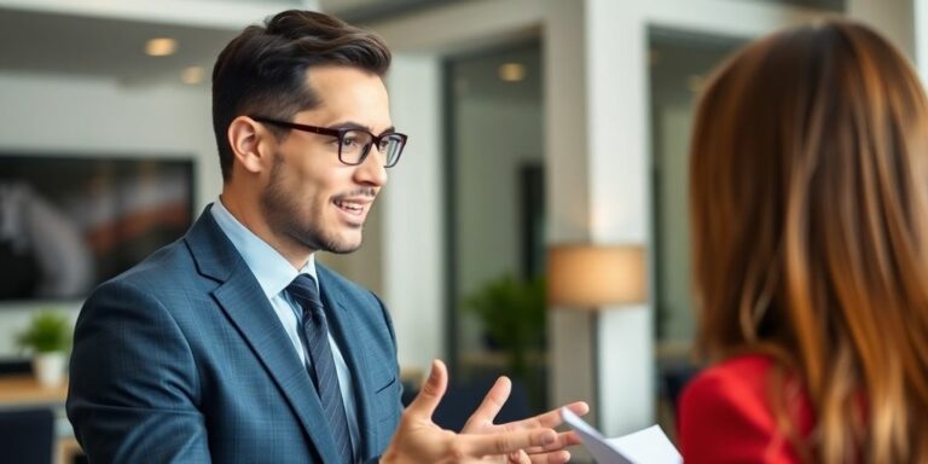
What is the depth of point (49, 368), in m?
6.531
